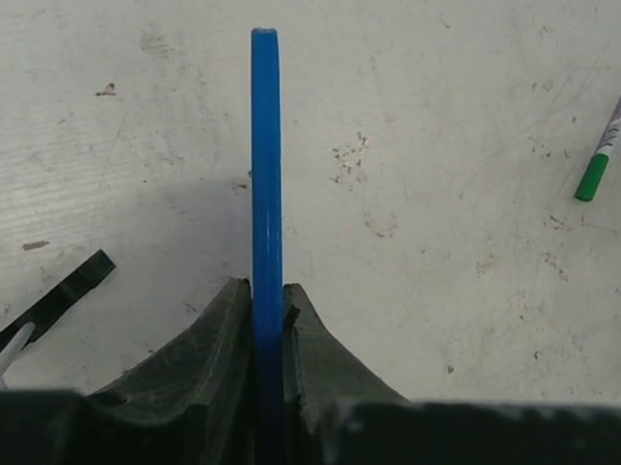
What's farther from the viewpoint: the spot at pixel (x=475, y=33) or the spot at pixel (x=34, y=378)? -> The spot at pixel (x=475, y=33)
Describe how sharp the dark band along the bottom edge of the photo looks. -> Blurry and out of focus.
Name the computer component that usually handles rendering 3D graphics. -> The GPU (graphics processing unit).
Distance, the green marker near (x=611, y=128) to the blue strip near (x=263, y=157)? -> 43.1 cm
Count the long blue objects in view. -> Just one.
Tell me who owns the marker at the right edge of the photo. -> I can't tell who owns it from the photo.
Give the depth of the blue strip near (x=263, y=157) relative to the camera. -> 11.3 cm
